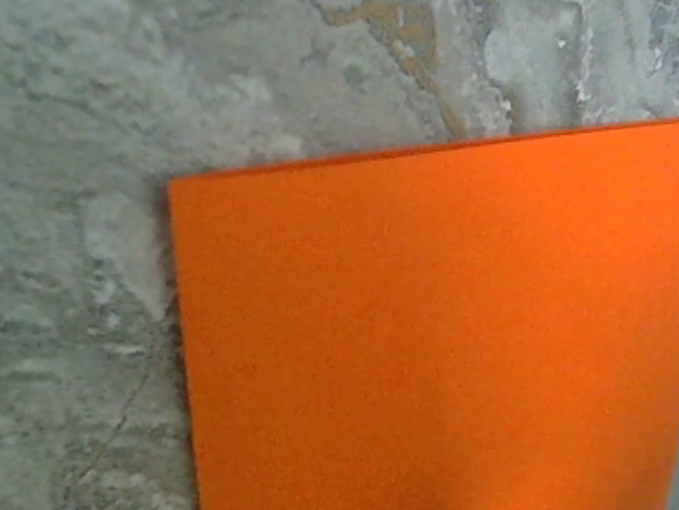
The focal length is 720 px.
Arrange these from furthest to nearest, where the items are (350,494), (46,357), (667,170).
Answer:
(667,170)
(350,494)
(46,357)

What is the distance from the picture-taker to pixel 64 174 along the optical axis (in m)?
0.06

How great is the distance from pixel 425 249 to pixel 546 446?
0.04m

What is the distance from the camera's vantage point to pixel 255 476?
0.238ft

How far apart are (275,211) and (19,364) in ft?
0.08

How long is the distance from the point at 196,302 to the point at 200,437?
0.043ft

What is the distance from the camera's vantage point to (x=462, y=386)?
0.09m

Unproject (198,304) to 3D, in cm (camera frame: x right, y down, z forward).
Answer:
(-1.2, 0.4, 6.5)

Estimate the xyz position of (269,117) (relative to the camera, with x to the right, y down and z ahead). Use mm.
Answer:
(-6, -12, 67)

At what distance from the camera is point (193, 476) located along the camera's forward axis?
6.9 centimetres

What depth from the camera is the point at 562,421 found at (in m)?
0.10

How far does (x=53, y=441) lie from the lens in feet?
0.20

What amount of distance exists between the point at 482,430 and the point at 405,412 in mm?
15

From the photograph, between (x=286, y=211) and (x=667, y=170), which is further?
(x=667, y=170)

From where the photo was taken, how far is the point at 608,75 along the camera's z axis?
0.10m

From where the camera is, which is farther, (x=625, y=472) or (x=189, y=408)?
(x=625, y=472)

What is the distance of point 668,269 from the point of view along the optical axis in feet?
0.38

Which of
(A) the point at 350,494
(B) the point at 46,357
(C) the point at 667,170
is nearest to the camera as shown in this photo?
(B) the point at 46,357

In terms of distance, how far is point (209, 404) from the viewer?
0.07m

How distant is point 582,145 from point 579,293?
0.02m

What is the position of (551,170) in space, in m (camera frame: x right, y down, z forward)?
(0.027, -0.011, 0.090)
